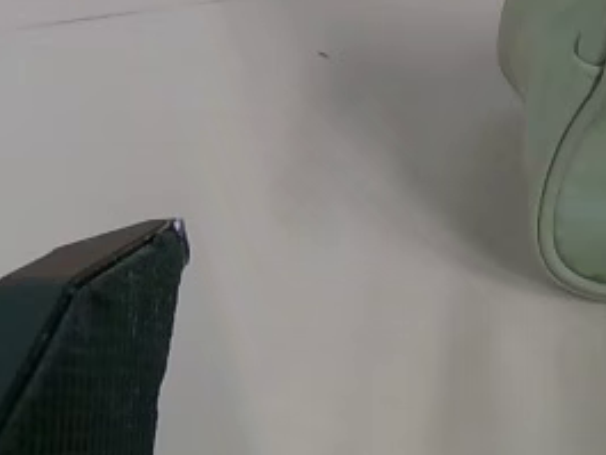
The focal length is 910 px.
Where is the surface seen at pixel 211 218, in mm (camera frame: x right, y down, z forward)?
(-25, -3, 260)

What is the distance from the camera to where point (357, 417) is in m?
0.218

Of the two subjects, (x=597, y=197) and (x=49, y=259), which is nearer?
(x=49, y=259)

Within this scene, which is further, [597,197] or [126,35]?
[126,35]

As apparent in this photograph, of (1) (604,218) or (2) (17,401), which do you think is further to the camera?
(1) (604,218)

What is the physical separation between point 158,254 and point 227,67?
0.223m

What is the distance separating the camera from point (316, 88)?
0.307 metres

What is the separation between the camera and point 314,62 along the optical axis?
1.037ft

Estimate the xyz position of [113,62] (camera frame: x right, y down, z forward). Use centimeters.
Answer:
(-6.1, -5.5, 30.7)

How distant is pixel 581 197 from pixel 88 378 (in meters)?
0.181

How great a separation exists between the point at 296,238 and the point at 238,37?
0.323 ft

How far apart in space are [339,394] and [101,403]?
14.8 cm

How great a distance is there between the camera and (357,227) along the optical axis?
10.35 inches

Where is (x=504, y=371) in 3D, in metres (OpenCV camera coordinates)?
(0.053, 0.037, 0.230)

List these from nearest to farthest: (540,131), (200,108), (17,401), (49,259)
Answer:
(17,401) → (49,259) → (540,131) → (200,108)

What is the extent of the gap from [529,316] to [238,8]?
16.5 centimetres

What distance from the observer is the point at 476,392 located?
225mm

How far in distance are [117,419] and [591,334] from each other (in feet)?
0.603

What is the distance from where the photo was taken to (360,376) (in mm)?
226

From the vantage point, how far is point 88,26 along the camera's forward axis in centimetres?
32.1

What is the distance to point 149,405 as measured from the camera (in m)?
0.090

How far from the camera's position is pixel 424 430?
8.50 inches

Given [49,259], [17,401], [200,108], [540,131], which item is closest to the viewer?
[17,401]
